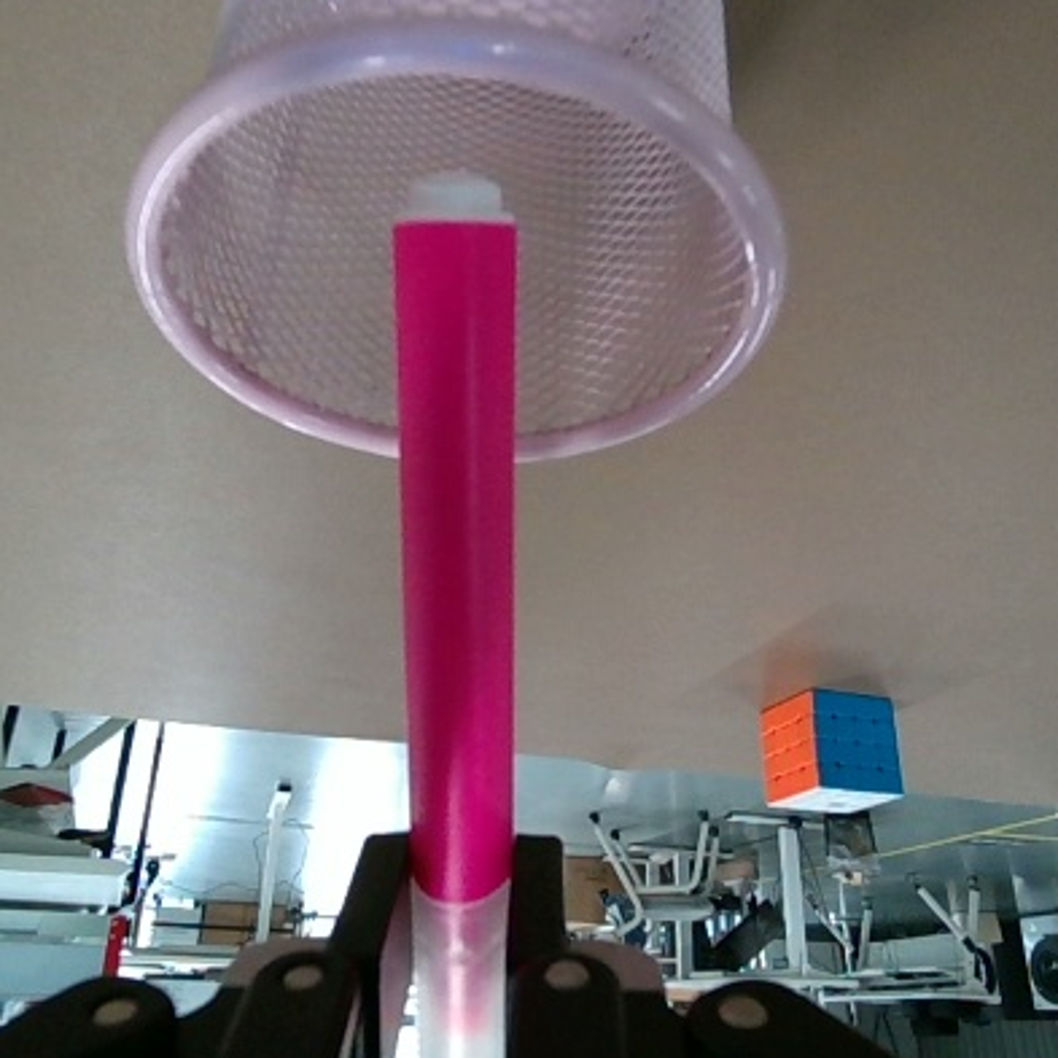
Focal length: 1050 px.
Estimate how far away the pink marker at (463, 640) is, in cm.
12.8
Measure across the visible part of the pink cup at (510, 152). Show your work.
True size ≈ 6.7 cm
Endpoints: (149, 152), (747, 152)
Size in pixels = 747 - 149 = 598 px
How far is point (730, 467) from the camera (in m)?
0.380
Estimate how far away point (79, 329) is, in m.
0.312
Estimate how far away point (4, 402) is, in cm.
35.0
